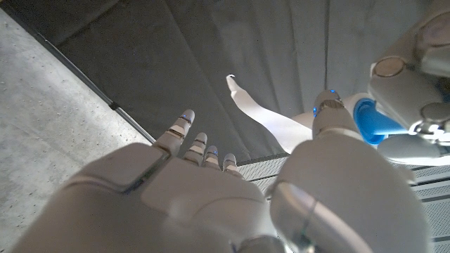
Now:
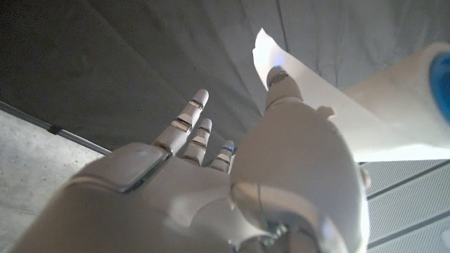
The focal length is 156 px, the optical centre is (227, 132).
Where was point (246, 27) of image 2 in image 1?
[293, 57]
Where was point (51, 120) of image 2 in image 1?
[114, 98]
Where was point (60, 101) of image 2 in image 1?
[126, 85]
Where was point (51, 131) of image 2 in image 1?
[111, 106]
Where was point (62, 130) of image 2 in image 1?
[119, 108]
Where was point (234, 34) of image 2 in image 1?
[280, 61]
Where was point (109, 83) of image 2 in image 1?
[166, 79]
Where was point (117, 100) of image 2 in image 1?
[168, 94]
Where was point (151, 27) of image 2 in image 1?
[213, 43]
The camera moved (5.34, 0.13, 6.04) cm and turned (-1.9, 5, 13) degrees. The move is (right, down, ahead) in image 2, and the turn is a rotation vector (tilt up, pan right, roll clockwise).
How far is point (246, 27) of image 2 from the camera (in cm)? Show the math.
Match in image 1: (293, 57)
Lens distortion: small, but non-square pixels can throw off triangulation
Estimated depth ≈ 43.6 cm
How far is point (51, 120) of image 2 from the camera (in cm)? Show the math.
Match in image 1: (114, 98)
Lens distortion: small
Corrected for the turn = (114, 98) rotated by (1.9, -5, -13) degrees = (85, 120)
Disparity in x = 85 - 51 = 34 px
Pixels from centre = 85 - 227 = -142 px
Depth = (focal length * move right - pixels from centre * move ahead) / disparity = (156 * 5.34 - (-142) * 6.04) / 34 = (833.04 - (-857.68)) / 34 = 1690.72 / 34 = 49.7 cm
